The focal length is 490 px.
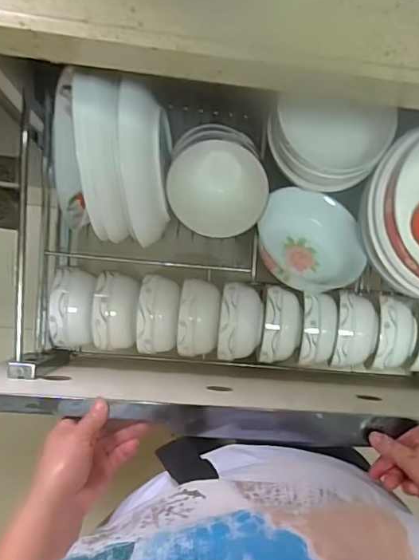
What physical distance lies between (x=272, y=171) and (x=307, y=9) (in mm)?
263

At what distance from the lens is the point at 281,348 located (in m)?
0.649

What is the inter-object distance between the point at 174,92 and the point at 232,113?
79 mm

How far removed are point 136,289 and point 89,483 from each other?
0.282 meters

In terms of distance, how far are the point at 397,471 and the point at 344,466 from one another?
5.4cm

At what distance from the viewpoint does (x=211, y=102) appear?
2.244ft

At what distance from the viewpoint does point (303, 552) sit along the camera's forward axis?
0.722 feet

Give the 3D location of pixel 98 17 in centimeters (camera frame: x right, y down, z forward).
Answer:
(-8.9, -21.0, 44.7)

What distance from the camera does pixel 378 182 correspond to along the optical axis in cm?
62.7

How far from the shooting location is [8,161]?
49.71 inches

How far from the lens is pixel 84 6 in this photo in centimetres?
44.8

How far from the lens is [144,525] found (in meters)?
0.260

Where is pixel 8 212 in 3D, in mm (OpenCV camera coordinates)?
(-486, -148, 1259)

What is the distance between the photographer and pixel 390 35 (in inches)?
18.06

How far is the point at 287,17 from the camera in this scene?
1.467 ft

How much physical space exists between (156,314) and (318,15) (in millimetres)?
366

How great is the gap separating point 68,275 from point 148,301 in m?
0.111

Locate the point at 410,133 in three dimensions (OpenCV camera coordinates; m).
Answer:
(0.253, -0.174, 0.627)
